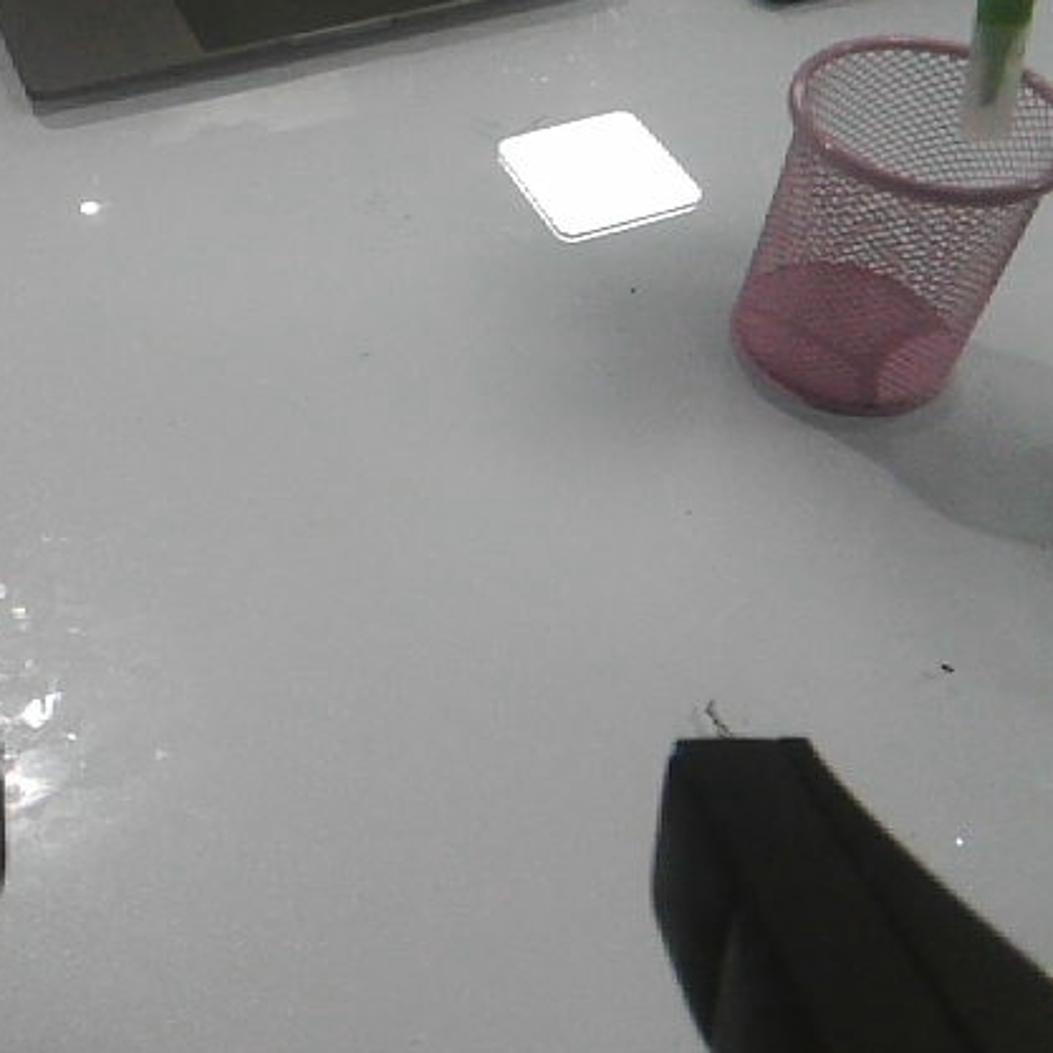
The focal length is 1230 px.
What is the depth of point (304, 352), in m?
0.47
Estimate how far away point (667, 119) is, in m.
0.56
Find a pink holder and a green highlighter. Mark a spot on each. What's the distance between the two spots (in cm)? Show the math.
Pink holder: at (900, 213), depth: about 37.7 cm
Green highlighter: at (991, 112), depth: about 36.1 cm
Gap in the image plane: about 3.1 cm
Depth gap = 37.7 - 36.1 = 1.6 cm
Total distance = sqrt(gap in the image plane^2 + depth gap^2) = sqrt(3.1^2 + 1.6^2) = 3.5 cm
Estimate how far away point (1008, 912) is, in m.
0.33
